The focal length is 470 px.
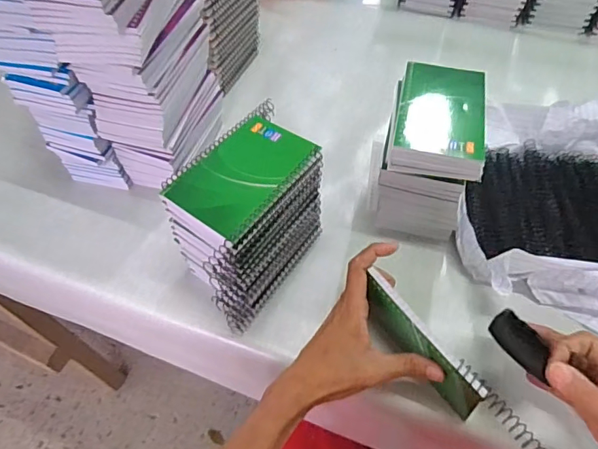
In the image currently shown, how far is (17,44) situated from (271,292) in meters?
0.35

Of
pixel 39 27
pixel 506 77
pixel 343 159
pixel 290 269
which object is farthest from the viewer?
pixel 506 77

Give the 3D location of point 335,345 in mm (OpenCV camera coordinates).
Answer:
(30, 103, 418)

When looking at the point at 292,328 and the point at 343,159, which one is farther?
the point at 343,159

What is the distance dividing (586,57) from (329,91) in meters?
0.40

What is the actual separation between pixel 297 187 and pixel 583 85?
1.714 feet

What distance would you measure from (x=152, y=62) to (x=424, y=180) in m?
0.29

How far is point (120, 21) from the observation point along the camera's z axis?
36.6cm

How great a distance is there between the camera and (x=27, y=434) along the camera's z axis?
3.667 feet

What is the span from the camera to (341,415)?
1.703 ft

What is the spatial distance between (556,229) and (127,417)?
3.411ft

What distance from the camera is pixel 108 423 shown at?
3.769ft

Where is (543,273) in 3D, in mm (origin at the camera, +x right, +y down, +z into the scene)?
(243, 47, 494)

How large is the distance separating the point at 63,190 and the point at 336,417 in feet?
1.39

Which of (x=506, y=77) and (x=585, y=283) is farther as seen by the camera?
(x=506, y=77)

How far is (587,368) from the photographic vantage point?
387 mm

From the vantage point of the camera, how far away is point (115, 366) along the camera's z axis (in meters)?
1.20

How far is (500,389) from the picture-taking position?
1.489ft

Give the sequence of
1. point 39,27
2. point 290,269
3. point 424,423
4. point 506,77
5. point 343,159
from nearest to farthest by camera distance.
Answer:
point 39,27, point 424,423, point 290,269, point 343,159, point 506,77

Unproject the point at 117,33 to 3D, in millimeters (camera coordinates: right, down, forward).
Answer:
(-151, -159, 371)

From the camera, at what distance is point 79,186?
1.927 feet

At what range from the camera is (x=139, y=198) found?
0.57 metres

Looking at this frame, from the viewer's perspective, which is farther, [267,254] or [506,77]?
[506,77]
